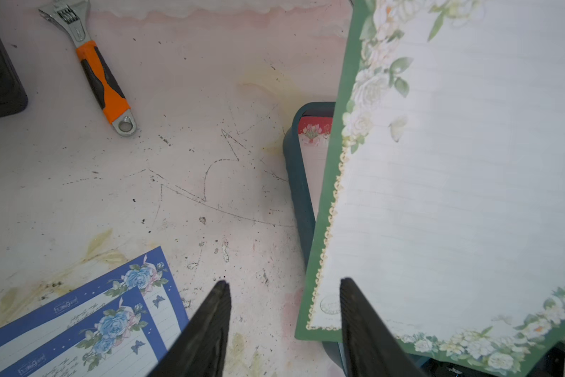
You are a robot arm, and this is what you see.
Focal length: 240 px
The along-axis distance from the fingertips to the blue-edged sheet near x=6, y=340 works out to 5.6 centimeters.
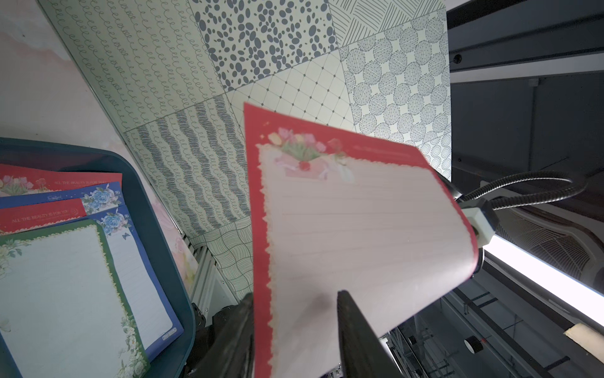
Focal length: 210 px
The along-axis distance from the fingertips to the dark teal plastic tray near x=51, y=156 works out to 19.8 centimeters.
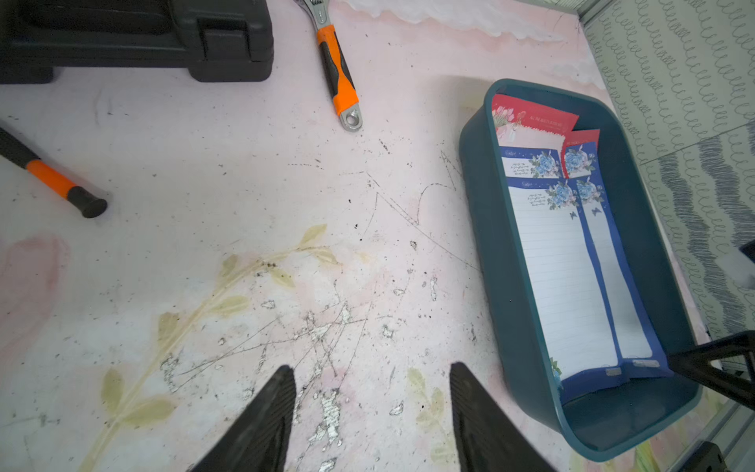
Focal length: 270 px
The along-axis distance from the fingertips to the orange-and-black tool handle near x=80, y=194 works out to 11.4 centimeters.
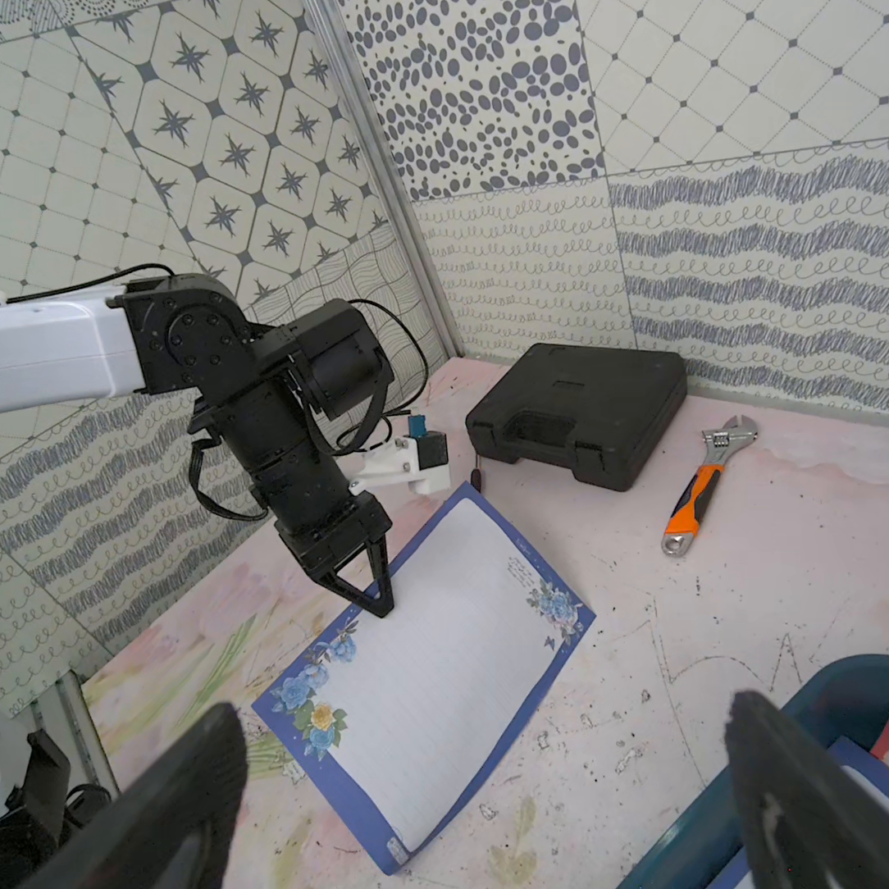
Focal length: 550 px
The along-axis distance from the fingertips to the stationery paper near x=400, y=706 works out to 23.2 centimeters.
